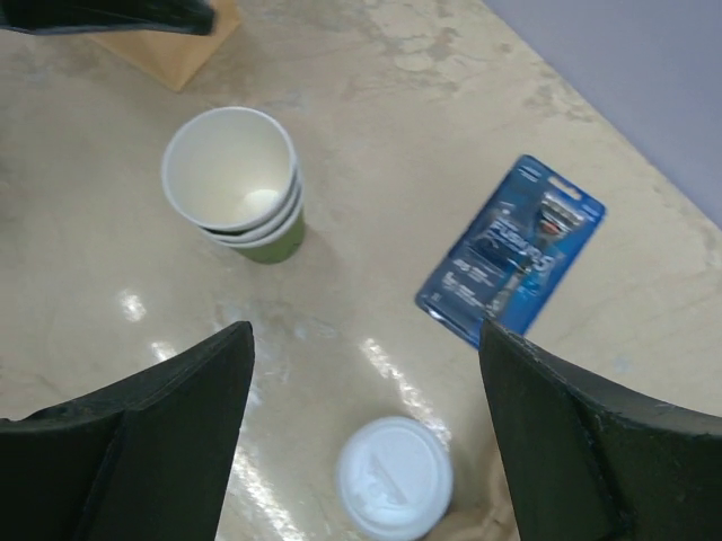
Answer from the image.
The blue razor pack is roughly 9.9 centimetres across.
Of the blue razor pack and the cup at [229, 171], nearest the camera position is the cup.
The actual distance between the white lid at [395, 473] and the cup at [229, 171] is close to 28.3 centimetres.
